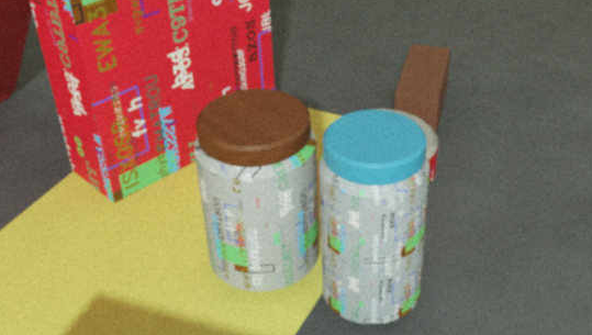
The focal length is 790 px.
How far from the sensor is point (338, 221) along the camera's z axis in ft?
1.48

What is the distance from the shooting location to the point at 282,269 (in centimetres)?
50.9

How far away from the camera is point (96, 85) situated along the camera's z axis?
0.55 metres

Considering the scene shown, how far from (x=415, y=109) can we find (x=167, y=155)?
204mm

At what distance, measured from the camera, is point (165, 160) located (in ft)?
2.05

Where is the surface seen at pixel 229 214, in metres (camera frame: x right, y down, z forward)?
(-0.040, 0.029, 0.484)

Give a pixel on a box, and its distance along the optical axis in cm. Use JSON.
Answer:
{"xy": [146, 25], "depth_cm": 55.8}

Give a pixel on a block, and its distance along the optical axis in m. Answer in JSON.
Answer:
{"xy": [424, 84], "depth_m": 0.654}

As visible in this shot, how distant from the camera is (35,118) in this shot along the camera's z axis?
2.335 feet

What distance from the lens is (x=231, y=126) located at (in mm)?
472

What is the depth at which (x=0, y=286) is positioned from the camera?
541mm

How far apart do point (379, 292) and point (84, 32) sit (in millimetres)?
255

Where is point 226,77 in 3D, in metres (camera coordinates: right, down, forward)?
(-0.054, -0.071, 0.631)

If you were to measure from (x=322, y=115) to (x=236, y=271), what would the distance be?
22.5 centimetres

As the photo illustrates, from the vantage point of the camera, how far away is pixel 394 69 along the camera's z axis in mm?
761

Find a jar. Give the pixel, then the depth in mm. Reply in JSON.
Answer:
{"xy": [372, 214], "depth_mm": 437}

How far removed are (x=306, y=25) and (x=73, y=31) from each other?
1.180 ft
